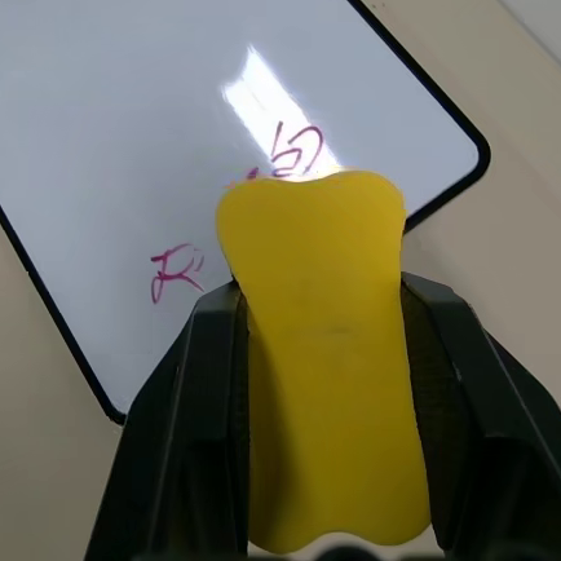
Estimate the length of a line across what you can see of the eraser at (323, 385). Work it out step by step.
Physical span ~ 6.0 cm
Endpoints: (307, 180), (336, 531)
Span in pixels = sqrt((336 - 307)**2 + (531 - 180)**2) = 352 px
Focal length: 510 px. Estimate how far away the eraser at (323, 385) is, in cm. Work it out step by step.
Distance from the camera = focal length * physical span / span in pixels = 510 * 6.0 / 352 = 8.7 cm
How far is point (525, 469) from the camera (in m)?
0.06
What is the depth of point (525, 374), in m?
0.07
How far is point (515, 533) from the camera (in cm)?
6.3
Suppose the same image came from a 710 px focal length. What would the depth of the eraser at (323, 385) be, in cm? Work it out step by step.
Distance from the camera = focal length * physical span / span in pixels = 710 * 6.0 / 352 = 12.1 cm
